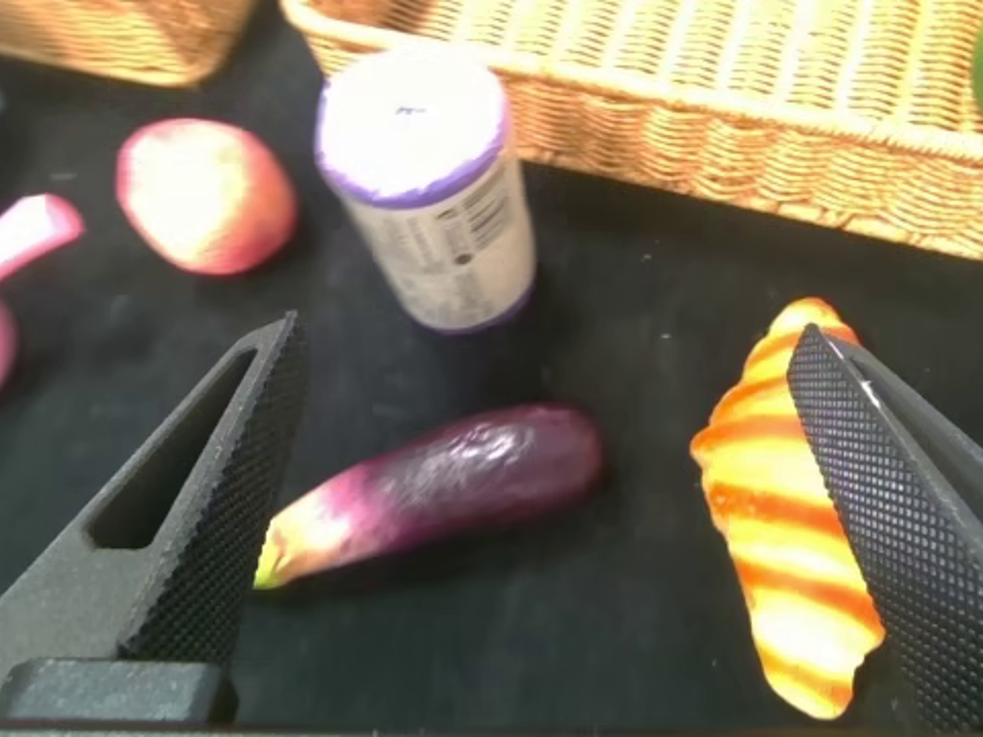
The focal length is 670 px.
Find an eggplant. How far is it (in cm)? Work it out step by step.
Location: (433, 488)
Edges: (408, 445), (434, 539)
Size in the image = √((434 − 408)² + (539 − 445)²) = 98 px
Actual size ≈ 3.8 cm
Distance from the camera = focal length × actual size / size in the image = 670 × 3.8 / 98 = 26.0 cm
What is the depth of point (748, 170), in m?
0.28
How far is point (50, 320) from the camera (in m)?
0.35
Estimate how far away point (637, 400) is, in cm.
28.9
